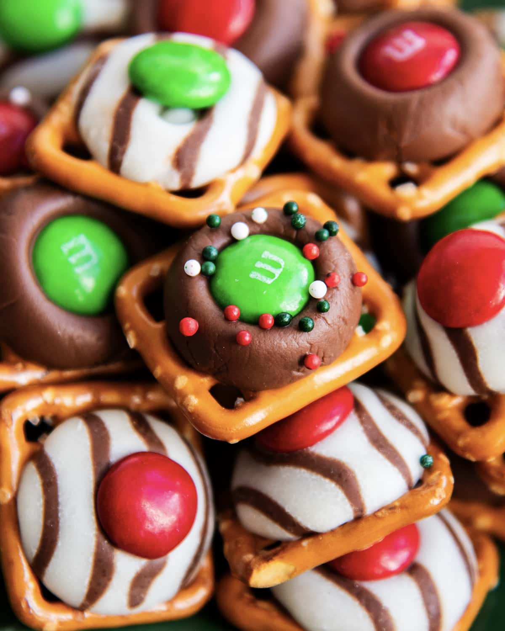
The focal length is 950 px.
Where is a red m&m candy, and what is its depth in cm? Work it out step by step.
Pixel: (147, 505)
Endpoints: (143, 452), (150, 558)
Span in pixels = sqrt((150 - 143)^2 + (558 - 452)^2) = 106 px
True span ≈ 1.3 cm
Depth = focal length * true span / span in pixels = 950 * 1.3 / 106 = 11.7 cm
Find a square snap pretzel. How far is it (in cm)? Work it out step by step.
Pixel: (264, 399)
Endpoints: (143, 356), (403, 326)
Span in pixels = sqrt((403 - 143)^2 + (356 - 326)^2) = 262 px
True span ≈ 3.4 cm
Depth = focal length * true span / span in pixels = 950 * 3.4 / 262 = 12.3 cm
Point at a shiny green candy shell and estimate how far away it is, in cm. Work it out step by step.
Pixel: (262, 277)
Endpoints: (211, 279), (314, 276)
Span in pixels = sqrt((314 - 211)^2 + (279 - 276)^2) = 103 px
True span ≈ 1.3 cm
Depth = focal length * true span / span in pixels = 950 * 1.3 / 103 = 12.0 cm
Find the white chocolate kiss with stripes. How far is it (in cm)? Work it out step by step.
Pixel: (75, 517)
Endpoints: (87, 415), (119, 614)
Span in pixels = sqrt((119 - 87)^2 + (614 - 415)^2) = 202 px
True span ≈ 2.6 cm
Depth = focal length * true span / span in pixels = 950 * 2.6 / 202 = 12.2 cm
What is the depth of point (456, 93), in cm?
13.1
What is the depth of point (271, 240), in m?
0.121
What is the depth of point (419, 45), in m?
0.136
